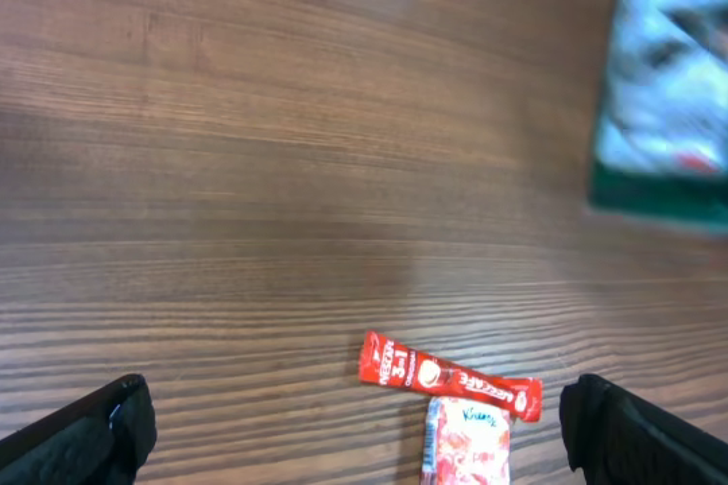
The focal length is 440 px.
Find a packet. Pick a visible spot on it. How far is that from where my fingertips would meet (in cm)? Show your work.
Where the fingertips would meet: at (361, 397), depth ≈ 9.5 cm
Packet: at (467, 438), depth ≈ 28.0 cm
Ahead = object depth − fingertip depth = 28.0 − 9.5 = 18.5 cm
Right of the fingertips ≈ 6.6 cm
Down from the fingertips ≈ 9.2 cm
Total distance = √(ahead² + right² + down²) = √(18.5² + 6.6² + 9.2²) = 21.7 cm
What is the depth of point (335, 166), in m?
0.345
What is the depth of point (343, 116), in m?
0.367
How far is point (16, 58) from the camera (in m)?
0.272
